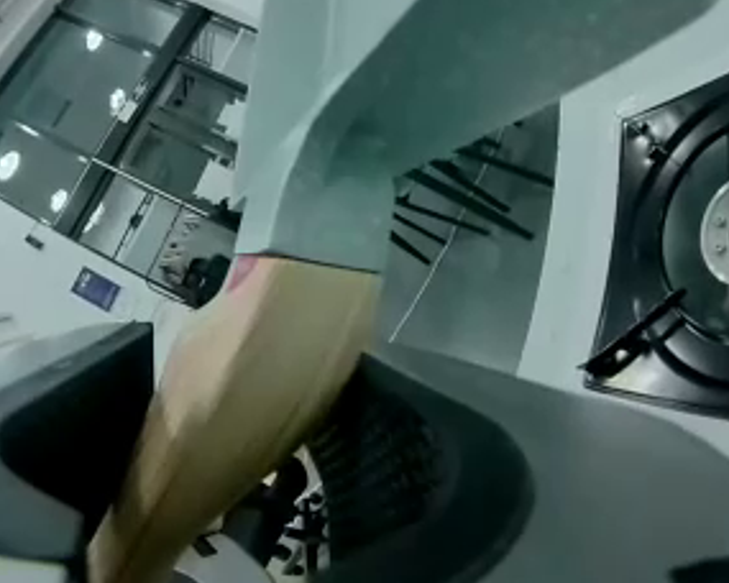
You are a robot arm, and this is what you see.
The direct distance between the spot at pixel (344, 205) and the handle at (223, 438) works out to 2.1 inches.
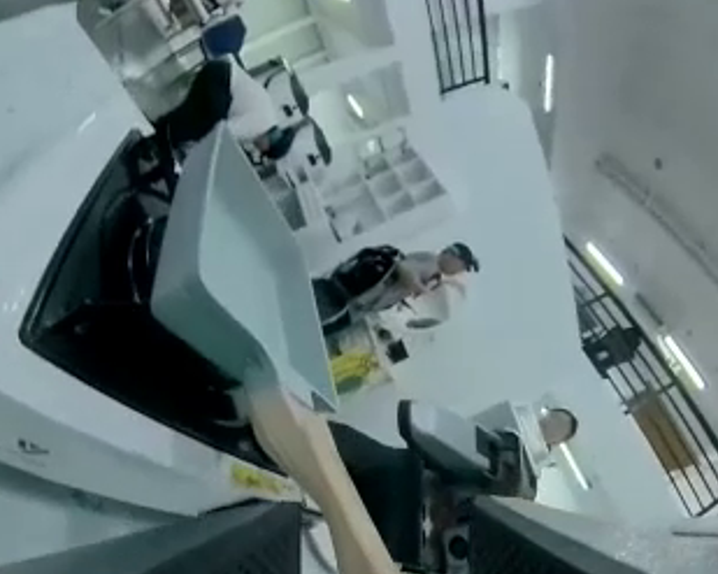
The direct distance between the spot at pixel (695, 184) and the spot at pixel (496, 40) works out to 125.2 inches.
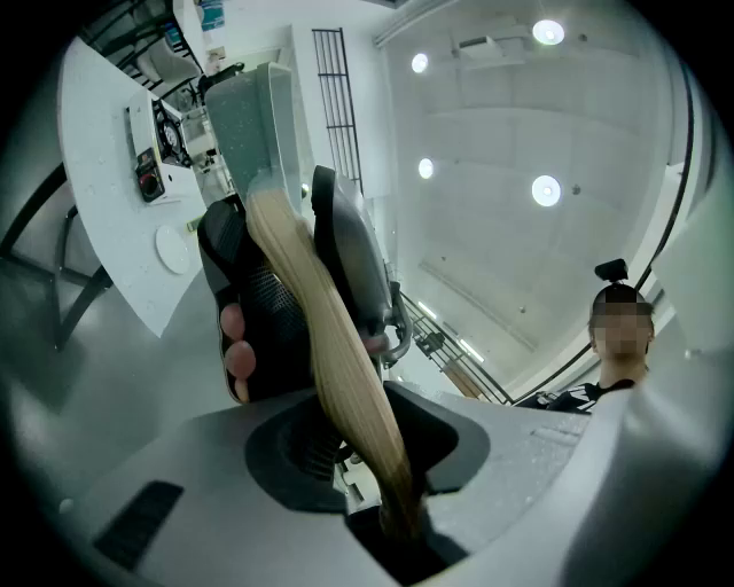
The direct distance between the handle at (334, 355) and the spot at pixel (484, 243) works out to 196.2 inches.
